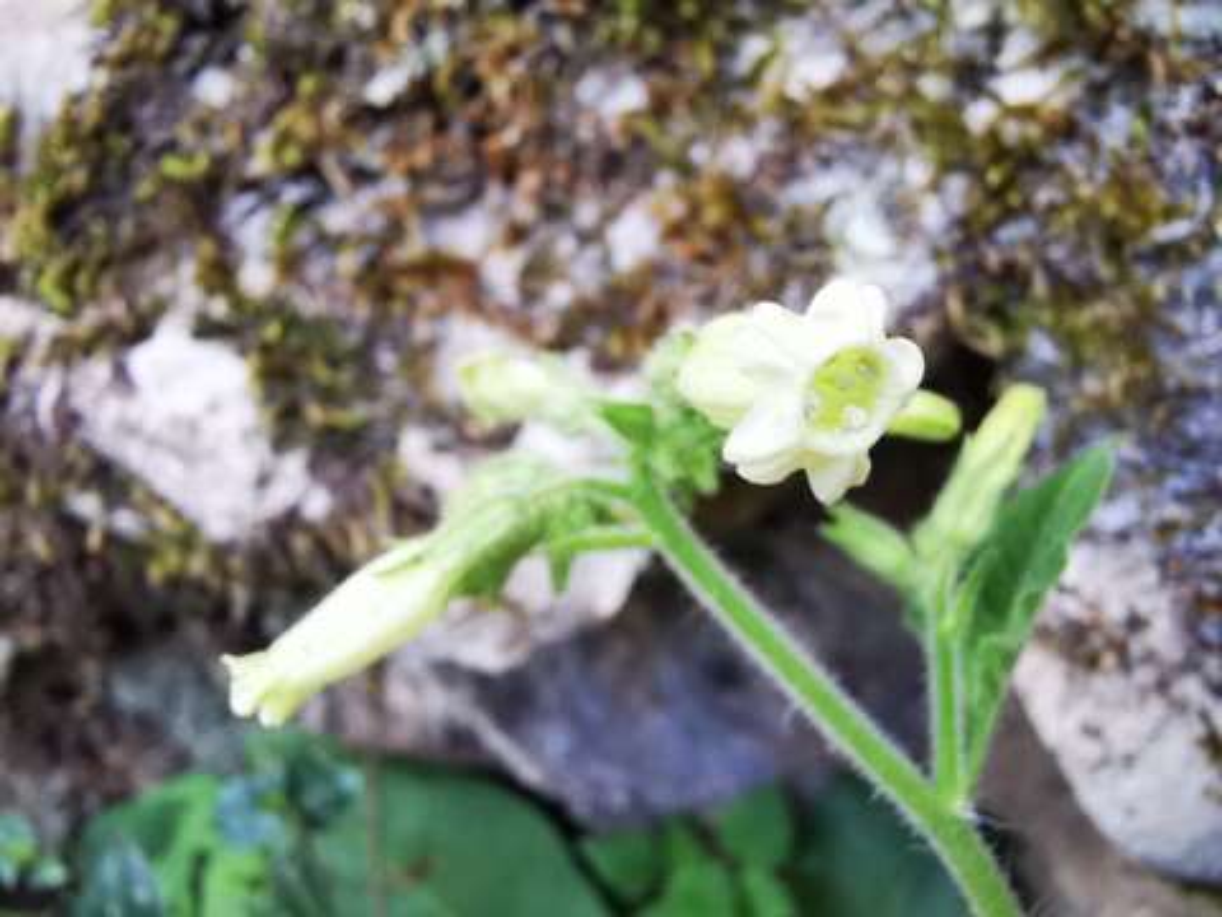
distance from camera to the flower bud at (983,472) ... 9 inches.
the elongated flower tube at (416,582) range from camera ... 8 inches.
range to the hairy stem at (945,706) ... 8 inches.
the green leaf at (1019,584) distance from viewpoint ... 9 inches.
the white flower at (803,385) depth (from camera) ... 8 inches.
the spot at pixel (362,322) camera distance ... 10 inches.
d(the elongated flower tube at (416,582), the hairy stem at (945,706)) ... 2 inches.
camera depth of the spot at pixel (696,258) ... 10 inches.
